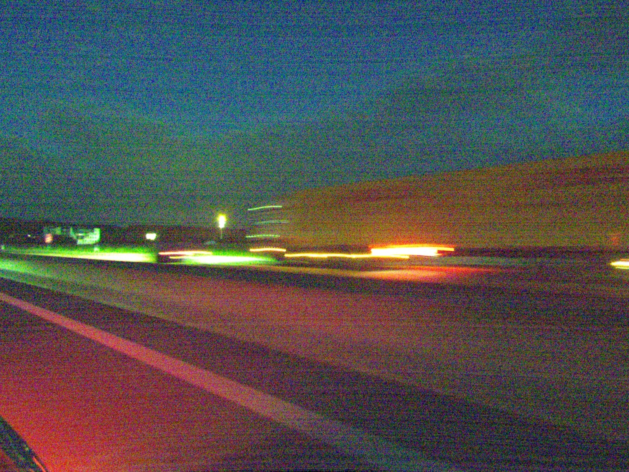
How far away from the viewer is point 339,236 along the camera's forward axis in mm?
19097

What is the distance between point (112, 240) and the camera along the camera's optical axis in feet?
257

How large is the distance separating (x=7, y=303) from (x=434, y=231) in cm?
1391

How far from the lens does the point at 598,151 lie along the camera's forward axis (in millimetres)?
12175

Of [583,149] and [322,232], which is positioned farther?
[322,232]

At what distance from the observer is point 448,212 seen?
15.4 meters

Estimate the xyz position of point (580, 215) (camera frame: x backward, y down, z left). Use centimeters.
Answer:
(-1254, -63, -853)

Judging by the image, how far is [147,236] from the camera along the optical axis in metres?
73.3

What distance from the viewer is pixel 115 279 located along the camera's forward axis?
8.97 meters

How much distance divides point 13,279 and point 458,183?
56.4 feet

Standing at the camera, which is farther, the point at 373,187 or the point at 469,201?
the point at 373,187

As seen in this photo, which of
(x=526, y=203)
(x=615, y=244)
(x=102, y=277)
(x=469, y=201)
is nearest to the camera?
(x=102, y=277)

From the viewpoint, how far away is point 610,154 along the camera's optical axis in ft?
39.4

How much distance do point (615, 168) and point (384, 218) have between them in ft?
27.0

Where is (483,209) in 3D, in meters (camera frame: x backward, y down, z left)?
(-17.04, -1.13, -7.37)

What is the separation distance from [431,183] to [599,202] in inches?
222

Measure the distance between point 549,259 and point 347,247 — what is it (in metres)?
8.47

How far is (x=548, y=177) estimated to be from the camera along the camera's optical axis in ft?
43.1

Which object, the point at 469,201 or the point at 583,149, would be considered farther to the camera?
the point at 469,201

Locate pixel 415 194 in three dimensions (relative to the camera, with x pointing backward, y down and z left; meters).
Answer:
(-16.39, -1.69, -4.23)

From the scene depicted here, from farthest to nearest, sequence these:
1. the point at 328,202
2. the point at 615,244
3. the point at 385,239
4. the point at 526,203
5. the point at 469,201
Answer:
the point at 328,202 → the point at 385,239 → the point at 469,201 → the point at 526,203 → the point at 615,244

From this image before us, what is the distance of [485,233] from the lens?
14.5 m

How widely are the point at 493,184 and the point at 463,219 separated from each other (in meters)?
1.71
